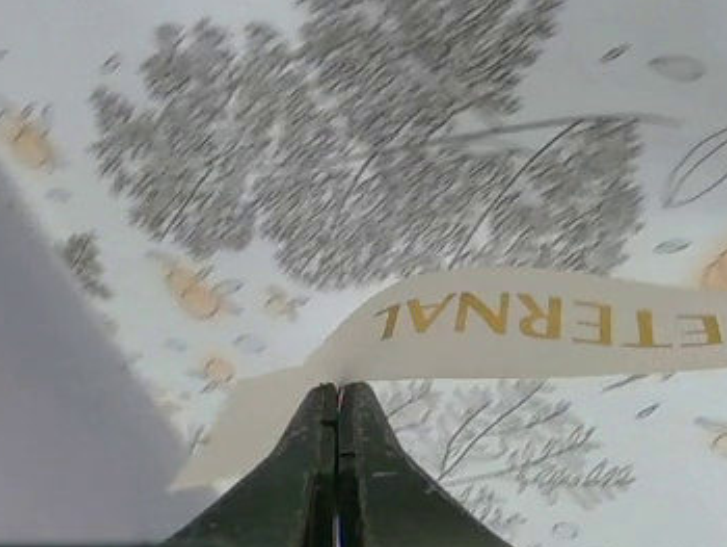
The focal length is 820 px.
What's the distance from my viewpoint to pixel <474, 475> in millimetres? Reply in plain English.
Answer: Pixel <474, 475> sits about 223 millimeters away.
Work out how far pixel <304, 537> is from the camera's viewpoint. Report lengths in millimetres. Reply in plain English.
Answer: The depth is 78 millimeters.
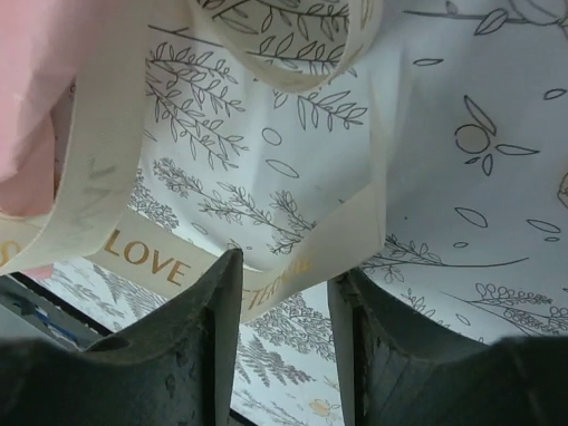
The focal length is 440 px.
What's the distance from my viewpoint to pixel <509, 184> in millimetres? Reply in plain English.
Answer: Pixel <509, 184> sits about 100 millimeters away.
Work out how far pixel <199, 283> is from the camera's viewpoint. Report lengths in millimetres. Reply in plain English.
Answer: The depth is 112 millimeters.
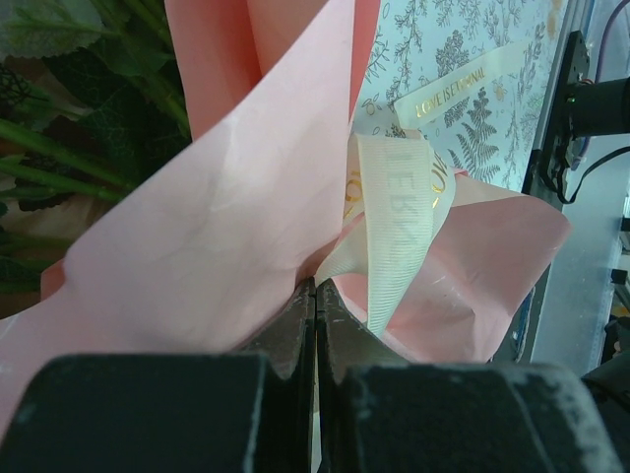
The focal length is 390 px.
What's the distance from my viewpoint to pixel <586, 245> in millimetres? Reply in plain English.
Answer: Pixel <586, 245> sits about 625 millimeters away.
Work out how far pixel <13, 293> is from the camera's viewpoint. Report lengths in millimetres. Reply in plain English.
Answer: The depth is 128 millimeters.
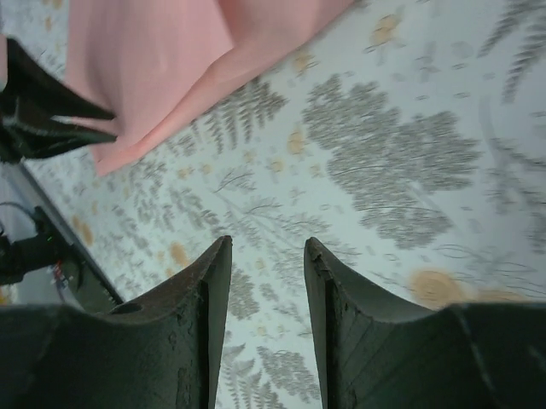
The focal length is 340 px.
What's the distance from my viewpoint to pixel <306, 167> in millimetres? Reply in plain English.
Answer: Pixel <306, 167> sits about 259 millimeters away.
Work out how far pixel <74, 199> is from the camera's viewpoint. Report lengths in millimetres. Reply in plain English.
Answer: The depth is 559 millimeters.
